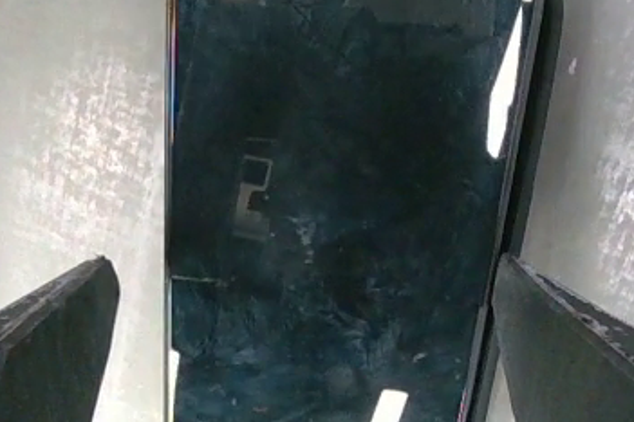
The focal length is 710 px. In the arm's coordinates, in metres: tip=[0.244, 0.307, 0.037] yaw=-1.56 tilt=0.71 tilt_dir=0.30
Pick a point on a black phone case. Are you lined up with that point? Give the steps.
Black phone case: pixel (546, 15)
Where the gripper would land, going straight down: (310, 268)
Gap right in the picture ~ 0.047 m
Gap up in the picture ~ 0.054 m
Picture right, in the arm's axes = (cos(yaw), sin(yaw)) = (cos(-1.56), sin(-1.56)) = (0.011, -1.000)
Picture up, in the arm's axes = (-sin(yaw), cos(yaw)) = (1.000, 0.011)
Move = gap right * picture right + gap up * picture up = 0.047 * (0.011, -1.000) + 0.054 * (1.000, 0.011) = (0.055, -0.046) m
Target = tip + move = (0.244, 0.307) + (0.055, -0.046) = (0.299, 0.261) m
Length of the move = sqrt(0.055**2 + (-0.046)**2) = 0.072 m
Lined up (within 0.02 m)? 0.072 >= 0.02, so no
